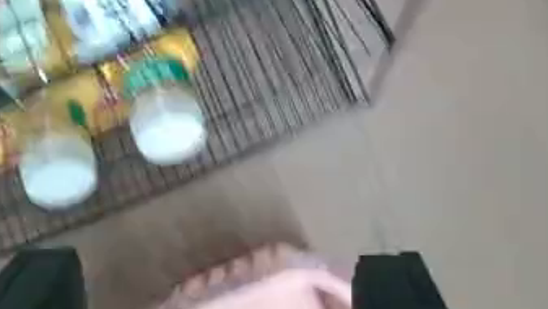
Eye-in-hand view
(1) Looking at the white cap at (168,121), how wide is it?
A. 4.0 cm
B. 19.0 cm
C. 1.8 cm
D. 8.7 cm
Solution: A. 4.0 cm
(2) Estimate depth: the white cap at (168,121).
A. 22.5 cm
B. 81.3 cm
C. 53.0 cm
D. 34.5 cm
Solution: D. 34.5 cm
